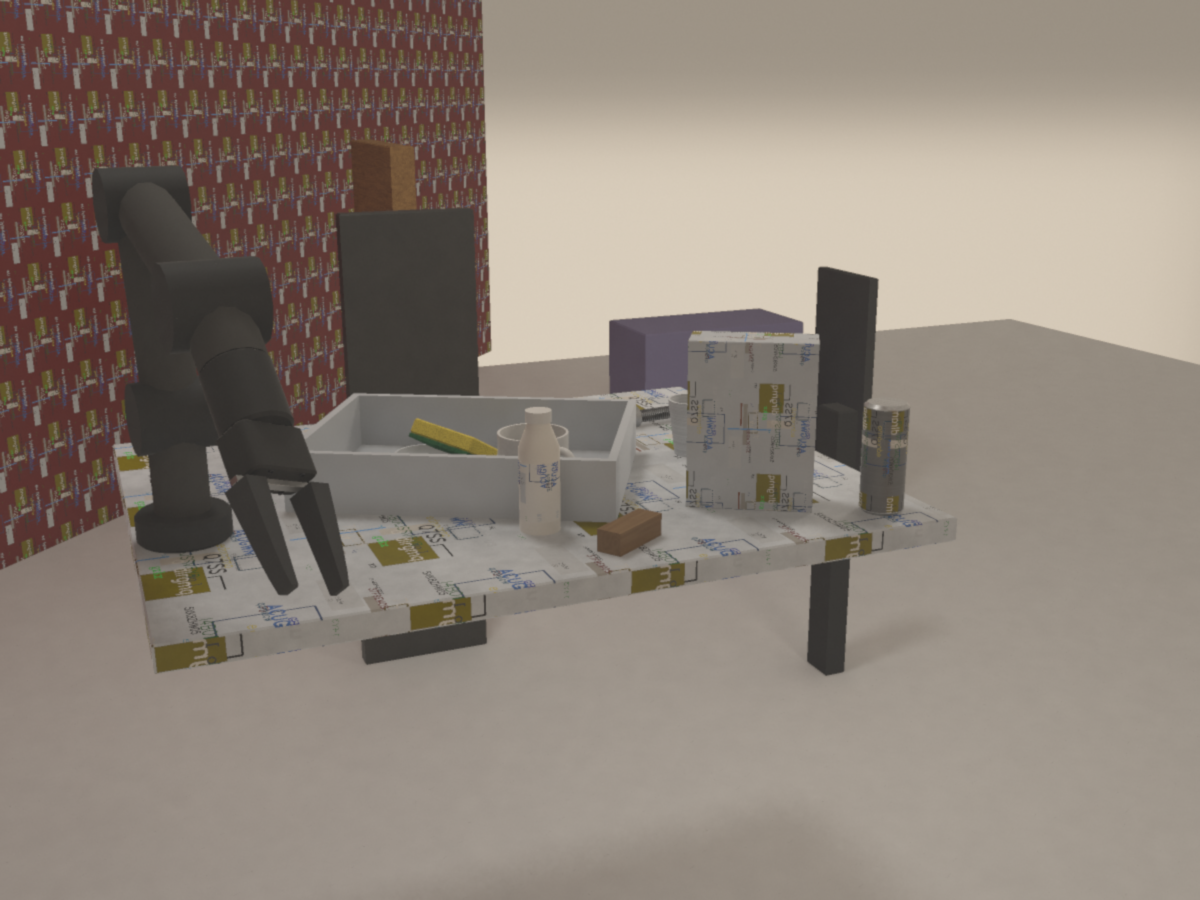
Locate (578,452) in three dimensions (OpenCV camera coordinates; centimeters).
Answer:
(-3.0, 0.3, 176.7)

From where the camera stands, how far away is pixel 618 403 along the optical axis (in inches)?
69.03

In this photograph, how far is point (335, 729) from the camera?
2.74m

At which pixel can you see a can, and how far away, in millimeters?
(884, 456), 1488 millimeters

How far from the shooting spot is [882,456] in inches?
58.61

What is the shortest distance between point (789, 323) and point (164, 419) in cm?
268.3

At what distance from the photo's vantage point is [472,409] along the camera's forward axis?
1.78 meters

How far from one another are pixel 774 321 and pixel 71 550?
2209 millimetres

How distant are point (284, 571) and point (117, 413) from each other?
3296 millimetres

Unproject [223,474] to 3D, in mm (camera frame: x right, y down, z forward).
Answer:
(-498, 32, 1683)

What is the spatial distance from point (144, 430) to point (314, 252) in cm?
376.4

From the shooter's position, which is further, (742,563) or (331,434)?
(331,434)

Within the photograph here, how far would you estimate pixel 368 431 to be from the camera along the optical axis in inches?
70.97

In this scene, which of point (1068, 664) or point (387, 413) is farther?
point (1068, 664)

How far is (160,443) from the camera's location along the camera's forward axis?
1374 mm

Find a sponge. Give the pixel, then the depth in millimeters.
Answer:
(449,440), 1594 millimeters

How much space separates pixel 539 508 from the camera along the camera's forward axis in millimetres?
1442

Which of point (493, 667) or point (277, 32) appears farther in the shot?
point (277, 32)

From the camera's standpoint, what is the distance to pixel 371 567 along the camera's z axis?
1.36 meters
